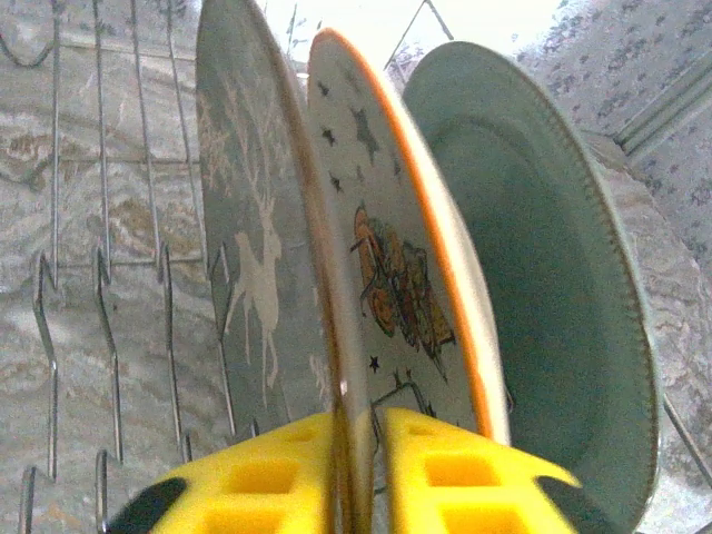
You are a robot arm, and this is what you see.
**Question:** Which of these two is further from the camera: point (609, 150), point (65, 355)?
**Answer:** point (609, 150)

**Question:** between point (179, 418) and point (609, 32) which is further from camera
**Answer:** point (609, 32)

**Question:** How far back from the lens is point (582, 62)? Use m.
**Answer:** 0.536 m

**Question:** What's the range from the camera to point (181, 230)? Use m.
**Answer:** 0.291 m

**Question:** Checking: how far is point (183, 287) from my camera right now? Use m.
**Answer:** 0.271 m

